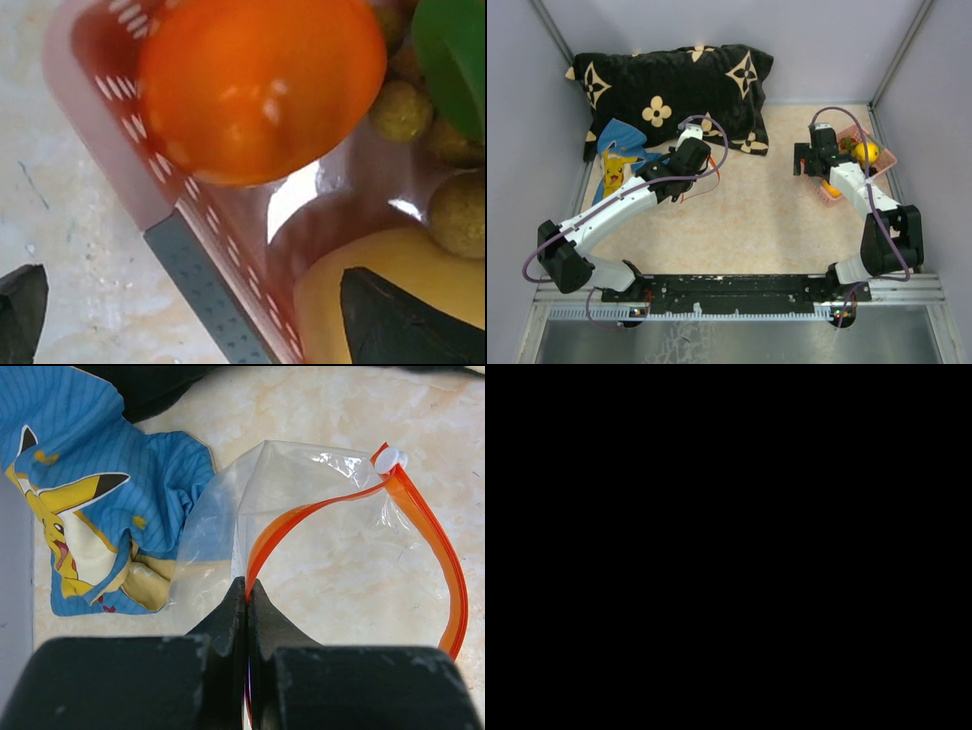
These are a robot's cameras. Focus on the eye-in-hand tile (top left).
Input: The basket @ [96, 34] sideways from the fingers: how far?
Output: Left 2.8 cm
Input: The orange fruit @ [261, 69] sideways from the fingers: how far?
Output: Right 1.9 cm
Input: Given the gripper's current pointing direction, how far ahead of the fingertips is the basket @ [96, 34]?
Output: ~5.8 cm
